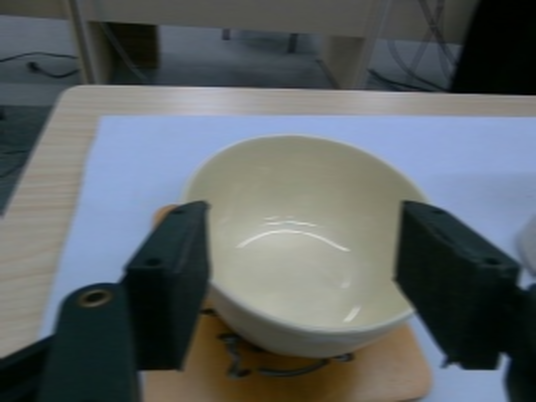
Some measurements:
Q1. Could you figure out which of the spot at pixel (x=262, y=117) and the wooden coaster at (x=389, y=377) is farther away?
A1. The spot at pixel (x=262, y=117).

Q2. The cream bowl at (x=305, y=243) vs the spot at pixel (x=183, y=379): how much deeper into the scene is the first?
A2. 2.0 inches.

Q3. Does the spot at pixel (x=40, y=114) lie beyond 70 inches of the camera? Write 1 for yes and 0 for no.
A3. 0

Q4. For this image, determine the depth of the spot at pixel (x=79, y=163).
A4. 12.0 inches.

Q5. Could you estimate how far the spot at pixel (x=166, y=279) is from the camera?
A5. 2.7 inches.

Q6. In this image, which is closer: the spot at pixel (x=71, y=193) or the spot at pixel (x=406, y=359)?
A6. The spot at pixel (x=406, y=359).

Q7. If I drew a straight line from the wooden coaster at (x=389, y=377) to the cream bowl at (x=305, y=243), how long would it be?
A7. 3.3 inches.

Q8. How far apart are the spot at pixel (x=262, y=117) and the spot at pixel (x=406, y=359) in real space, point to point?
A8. 9.7 inches.

